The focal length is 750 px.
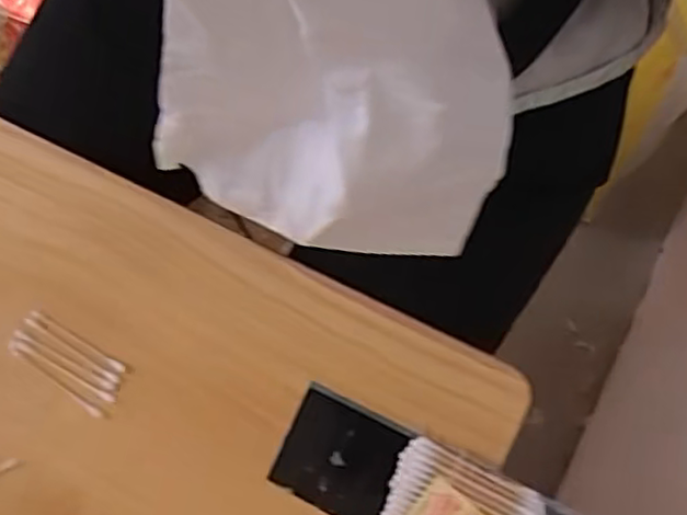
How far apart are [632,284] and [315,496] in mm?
689

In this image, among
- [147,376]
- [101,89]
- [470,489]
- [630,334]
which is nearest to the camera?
[470,489]

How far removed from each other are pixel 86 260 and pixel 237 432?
0.14m

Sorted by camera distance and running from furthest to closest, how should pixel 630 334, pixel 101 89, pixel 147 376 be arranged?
1. pixel 630 334
2. pixel 101 89
3. pixel 147 376

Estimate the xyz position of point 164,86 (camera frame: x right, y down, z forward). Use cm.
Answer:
(-7.4, -7.1, 30.7)

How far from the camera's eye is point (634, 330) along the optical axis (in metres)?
0.96

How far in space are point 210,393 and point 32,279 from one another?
139 millimetres

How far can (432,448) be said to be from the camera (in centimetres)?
40.7

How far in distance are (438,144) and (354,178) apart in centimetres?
3.8

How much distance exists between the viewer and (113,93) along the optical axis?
52.2 centimetres

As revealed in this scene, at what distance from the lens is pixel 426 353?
1.435ft

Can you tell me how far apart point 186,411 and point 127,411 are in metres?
0.03

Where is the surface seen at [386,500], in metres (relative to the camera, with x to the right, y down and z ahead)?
(0.023, 0.132, 0.406)

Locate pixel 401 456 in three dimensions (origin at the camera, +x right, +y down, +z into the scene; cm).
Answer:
(3.2, 10.9, 41.1)

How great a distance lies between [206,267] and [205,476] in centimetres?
12.3

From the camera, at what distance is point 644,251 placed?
1.00 metres

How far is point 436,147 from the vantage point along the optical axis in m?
0.25

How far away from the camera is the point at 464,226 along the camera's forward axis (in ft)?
1.15

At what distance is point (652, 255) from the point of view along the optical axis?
0.99 metres

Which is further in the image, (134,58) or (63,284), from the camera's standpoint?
(134,58)

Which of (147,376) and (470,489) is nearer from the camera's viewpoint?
(470,489)

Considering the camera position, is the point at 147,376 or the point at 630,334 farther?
the point at 630,334

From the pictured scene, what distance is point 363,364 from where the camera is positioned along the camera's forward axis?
44.5cm
